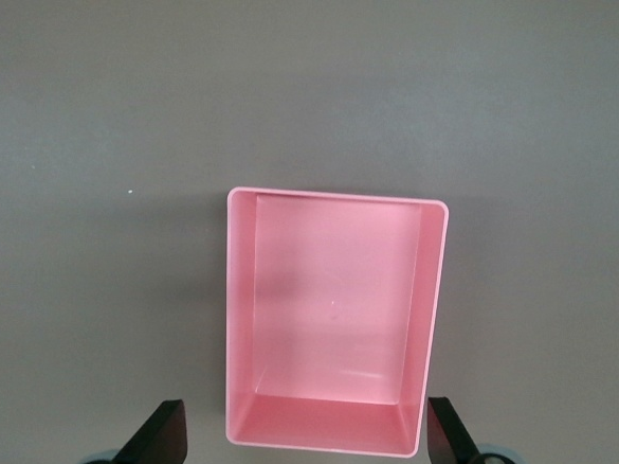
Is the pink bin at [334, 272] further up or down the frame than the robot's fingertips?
Up.
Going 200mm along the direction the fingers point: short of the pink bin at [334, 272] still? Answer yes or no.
Yes.
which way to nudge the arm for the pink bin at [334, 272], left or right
Right.
